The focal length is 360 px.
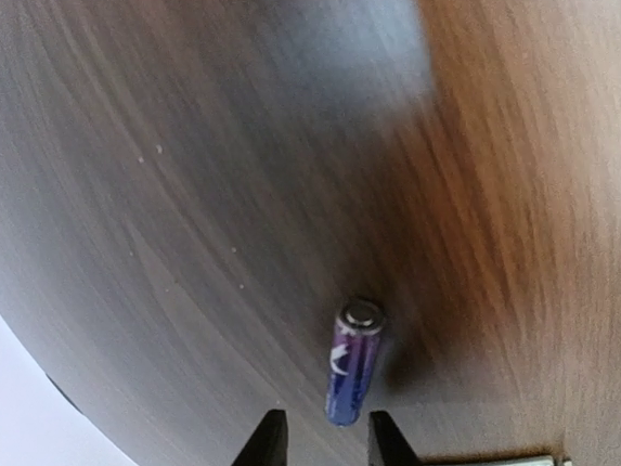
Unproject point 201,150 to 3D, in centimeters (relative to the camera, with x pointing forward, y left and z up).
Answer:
(7.5, 2.4, 1.8)

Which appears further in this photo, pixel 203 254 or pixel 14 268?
pixel 14 268

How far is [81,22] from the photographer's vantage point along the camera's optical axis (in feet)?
0.228

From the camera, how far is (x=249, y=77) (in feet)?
0.203

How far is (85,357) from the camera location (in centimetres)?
20.6

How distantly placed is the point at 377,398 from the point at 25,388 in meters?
0.519

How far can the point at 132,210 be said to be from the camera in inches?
3.80

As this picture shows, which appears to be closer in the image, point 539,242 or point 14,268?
point 539,242

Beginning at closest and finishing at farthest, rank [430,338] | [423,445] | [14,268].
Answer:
1. [430,338]
2. [423,445]
3. [14,268]

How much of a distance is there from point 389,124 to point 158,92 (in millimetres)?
50

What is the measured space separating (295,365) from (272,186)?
56 millimetres

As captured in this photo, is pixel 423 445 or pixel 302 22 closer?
pixel 302 22

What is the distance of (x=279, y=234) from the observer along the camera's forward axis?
7.8 centimetres

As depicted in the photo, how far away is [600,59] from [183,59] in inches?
2.90

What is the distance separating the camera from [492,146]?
0.051 m

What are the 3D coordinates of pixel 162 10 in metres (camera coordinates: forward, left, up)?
(0.061, 0.030, 0.045)

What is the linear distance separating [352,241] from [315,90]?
0.097 ft

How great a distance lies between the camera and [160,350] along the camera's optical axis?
13.7 cm

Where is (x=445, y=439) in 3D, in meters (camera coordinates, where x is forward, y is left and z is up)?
(0.095, -0.041, -0.064)

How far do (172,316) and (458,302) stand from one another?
0.092 m

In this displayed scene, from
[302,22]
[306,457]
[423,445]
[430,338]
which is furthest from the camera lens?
[306,457]

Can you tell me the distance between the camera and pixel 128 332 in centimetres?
14.4

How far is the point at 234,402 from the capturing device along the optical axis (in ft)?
0.440
